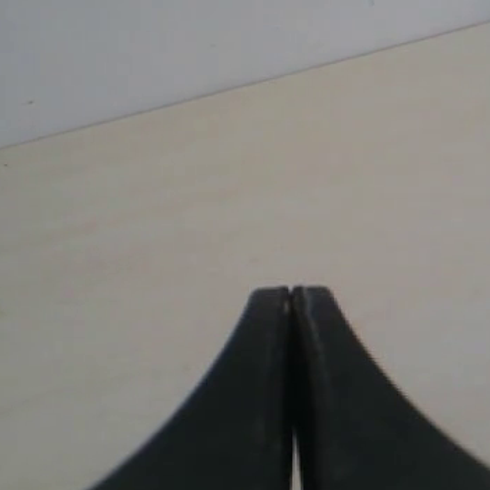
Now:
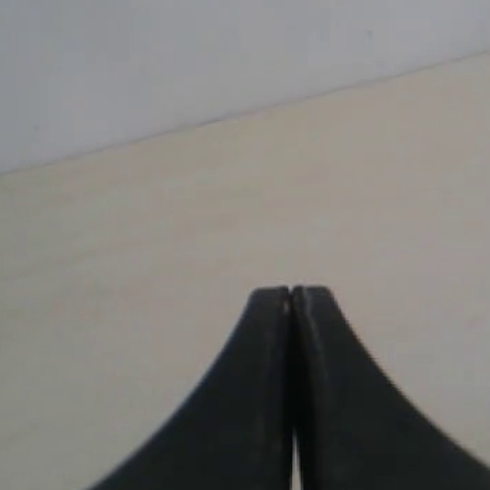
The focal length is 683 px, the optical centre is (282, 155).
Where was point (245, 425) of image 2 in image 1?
on the gripper
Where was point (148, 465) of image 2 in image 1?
on the gripper
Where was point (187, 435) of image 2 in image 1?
on the gripper
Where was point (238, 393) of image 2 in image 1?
on the gripper
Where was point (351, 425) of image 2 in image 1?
on the gripper
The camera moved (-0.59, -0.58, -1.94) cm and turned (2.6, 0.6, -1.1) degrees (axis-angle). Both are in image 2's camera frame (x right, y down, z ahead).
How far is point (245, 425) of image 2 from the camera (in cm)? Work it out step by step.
Same point in image 1: it moves with the camera, so can't triangulate
Depth by eye ≈ 7.5 cm
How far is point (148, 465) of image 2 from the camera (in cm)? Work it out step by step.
Same point in image 1: it moves with the camera, so can't triangulate
Depth by eye ≈ 6.7 cm
